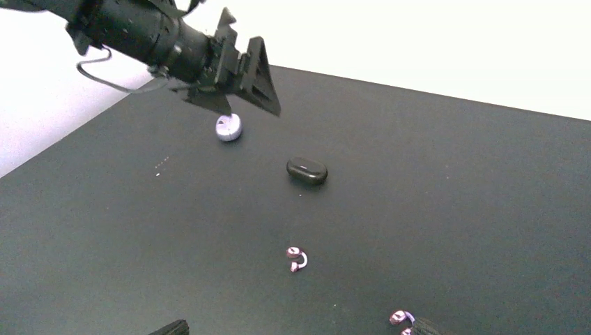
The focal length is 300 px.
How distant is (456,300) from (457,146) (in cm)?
25.9

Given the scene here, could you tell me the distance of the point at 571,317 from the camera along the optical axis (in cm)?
30.4

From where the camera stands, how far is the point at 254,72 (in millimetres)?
328

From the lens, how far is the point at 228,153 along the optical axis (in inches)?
20.86

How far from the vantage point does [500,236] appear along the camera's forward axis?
0.371m

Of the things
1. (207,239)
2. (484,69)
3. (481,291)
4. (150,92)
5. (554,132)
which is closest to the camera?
(481,291)

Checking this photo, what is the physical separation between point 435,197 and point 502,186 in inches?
3.87

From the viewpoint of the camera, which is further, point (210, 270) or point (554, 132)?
point (554, 132)

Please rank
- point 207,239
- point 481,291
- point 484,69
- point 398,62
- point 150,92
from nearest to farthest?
1. point 481,291
2. point 207,239
3. point 484,69
4. point 398,62
5. point 150,92

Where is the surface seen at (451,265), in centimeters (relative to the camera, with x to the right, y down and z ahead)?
(18.7, 11.4, 35.2)

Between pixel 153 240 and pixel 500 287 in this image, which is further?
pixel 153 240

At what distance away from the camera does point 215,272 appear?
37.3 cm

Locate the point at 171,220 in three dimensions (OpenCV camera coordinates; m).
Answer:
(-0.174, 0.075, 0.436)

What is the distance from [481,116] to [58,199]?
2.413 feet

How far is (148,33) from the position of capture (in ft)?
0.863

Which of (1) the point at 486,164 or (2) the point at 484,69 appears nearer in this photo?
(1) the point at 486,164

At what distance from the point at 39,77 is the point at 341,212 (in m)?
0.651

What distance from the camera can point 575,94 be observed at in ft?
1.633

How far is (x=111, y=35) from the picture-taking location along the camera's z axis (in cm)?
24.7

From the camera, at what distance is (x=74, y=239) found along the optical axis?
16.86 inches

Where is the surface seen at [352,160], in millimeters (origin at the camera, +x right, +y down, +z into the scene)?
(97, -12, 488)

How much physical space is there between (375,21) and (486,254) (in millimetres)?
450

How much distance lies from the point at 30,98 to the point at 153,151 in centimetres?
29.4
